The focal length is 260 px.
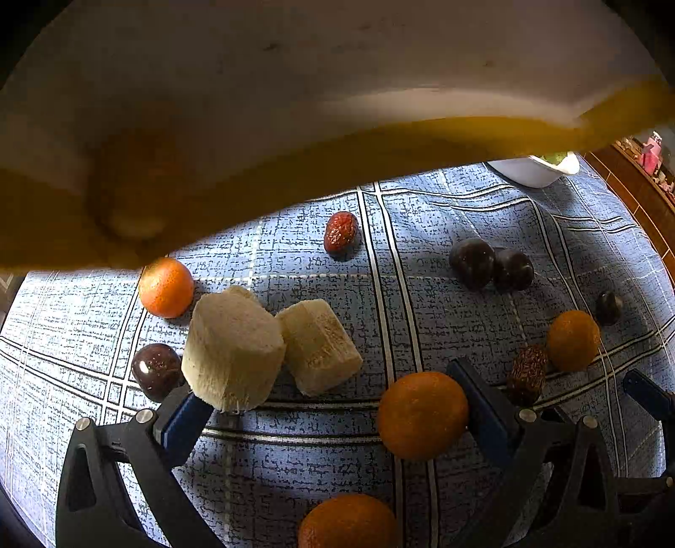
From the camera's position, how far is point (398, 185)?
18.5 cm

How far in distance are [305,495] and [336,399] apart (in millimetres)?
45

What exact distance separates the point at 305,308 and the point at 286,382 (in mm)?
37

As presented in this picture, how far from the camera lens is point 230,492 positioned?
75 mm

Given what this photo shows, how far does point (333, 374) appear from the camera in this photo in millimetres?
89

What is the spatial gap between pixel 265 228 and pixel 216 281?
50 mm

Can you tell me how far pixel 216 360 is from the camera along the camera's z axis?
0.069 m

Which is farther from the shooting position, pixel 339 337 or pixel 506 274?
pixel 506 274

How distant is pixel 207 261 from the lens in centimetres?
14.8

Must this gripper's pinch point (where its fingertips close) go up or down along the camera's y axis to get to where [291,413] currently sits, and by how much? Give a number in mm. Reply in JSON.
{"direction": "down", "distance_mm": 20}

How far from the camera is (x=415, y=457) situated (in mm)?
73

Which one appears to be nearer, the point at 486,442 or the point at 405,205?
the point at 486,442

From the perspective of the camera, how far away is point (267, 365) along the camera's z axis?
7.5 centimetres

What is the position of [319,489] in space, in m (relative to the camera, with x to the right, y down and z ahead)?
(-0.007, 0.083, 0.080)

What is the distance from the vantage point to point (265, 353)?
2.92 inches

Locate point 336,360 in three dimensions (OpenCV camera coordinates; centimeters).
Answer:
(0.0, 2.7, 8.8)

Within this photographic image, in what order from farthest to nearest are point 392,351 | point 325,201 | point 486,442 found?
point 325,201
point 392,351
point 486,442

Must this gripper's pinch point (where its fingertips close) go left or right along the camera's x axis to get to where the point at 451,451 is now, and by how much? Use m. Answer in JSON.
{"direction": "right", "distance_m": 0.050}

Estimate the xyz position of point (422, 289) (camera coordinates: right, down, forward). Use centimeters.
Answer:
(4.7, 0.3, 13.7)

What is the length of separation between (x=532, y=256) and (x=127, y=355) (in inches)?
10.90

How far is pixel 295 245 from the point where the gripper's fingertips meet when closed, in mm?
68

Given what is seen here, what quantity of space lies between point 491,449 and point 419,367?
2.17 inches

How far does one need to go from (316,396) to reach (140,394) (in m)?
0.094

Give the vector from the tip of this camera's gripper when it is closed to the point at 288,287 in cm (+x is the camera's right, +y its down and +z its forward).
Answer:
(-2.5, -3.3, 0.7)

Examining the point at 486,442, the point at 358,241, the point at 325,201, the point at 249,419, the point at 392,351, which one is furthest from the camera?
the point at 325,201

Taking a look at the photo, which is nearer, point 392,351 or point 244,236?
point 392,351

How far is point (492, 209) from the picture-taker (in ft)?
0.590
